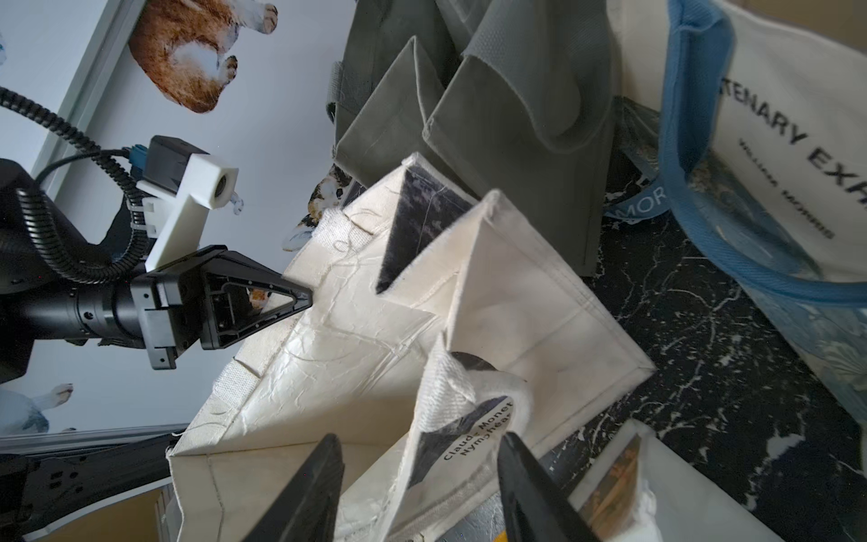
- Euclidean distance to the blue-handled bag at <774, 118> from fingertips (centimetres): 26.0
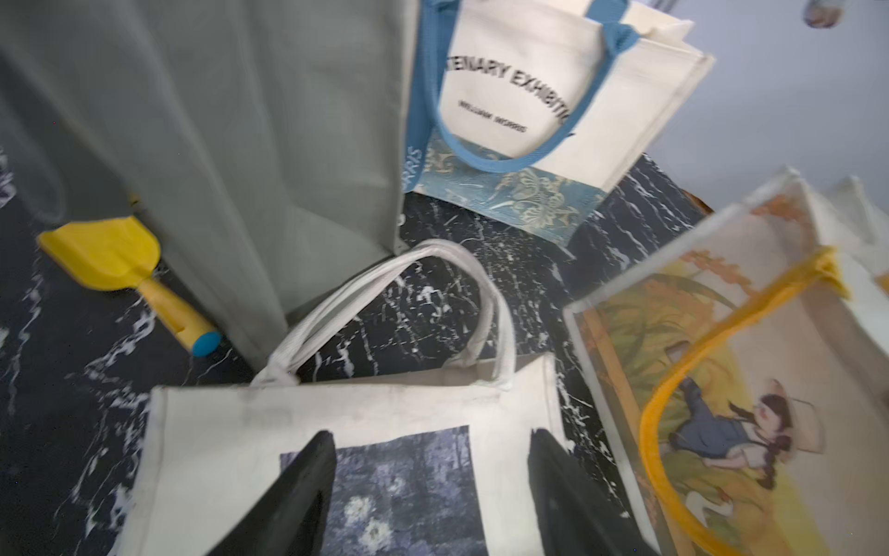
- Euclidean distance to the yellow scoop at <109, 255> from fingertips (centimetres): 38.6
